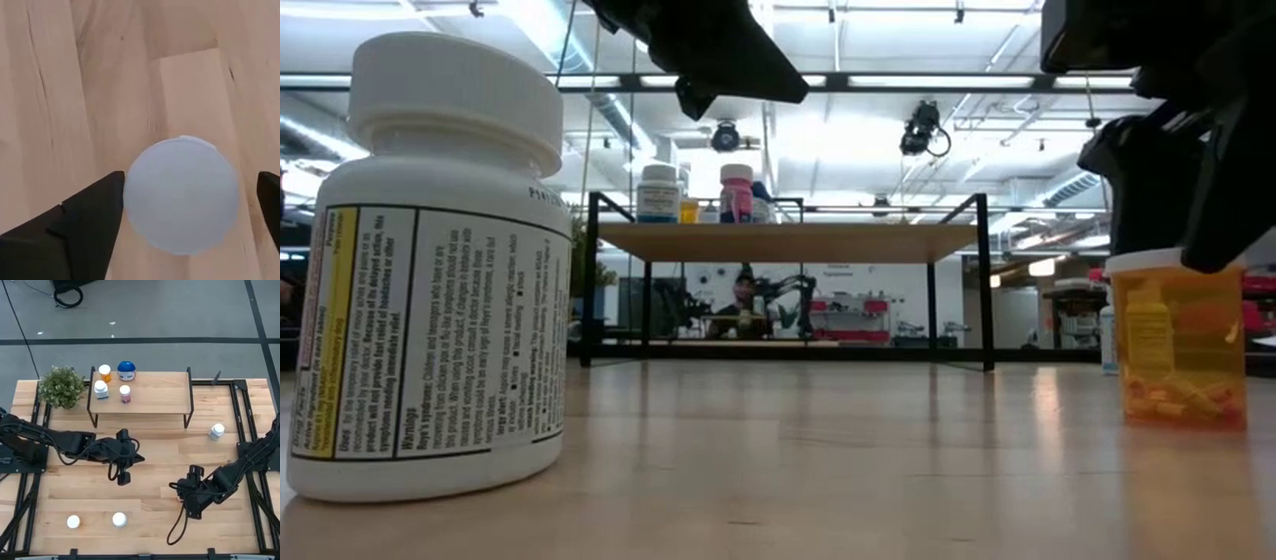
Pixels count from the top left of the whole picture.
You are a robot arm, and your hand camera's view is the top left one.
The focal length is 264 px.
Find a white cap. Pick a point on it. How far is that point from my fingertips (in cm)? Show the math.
Where the fingertips would meet: pixel (195, 181), depth ≈ 10.9 cm
White cap: pixel (182, 194), depth ≈ 9.9 cm
Ahead = object depth - fingertip depth = 9.9 - 10.9 = -1.0 cm
Right of the fingertips ≈ -0.6 cm
Down from the fingertips ≈ 0.3 cm
Total distance = √(ahead² + right² + down²) = √((-1.0)² + (-0.6)² + 0.3²) = 1.2 cm
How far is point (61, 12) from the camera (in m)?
0.175
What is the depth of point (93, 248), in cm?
7.3
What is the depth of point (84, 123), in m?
0.169
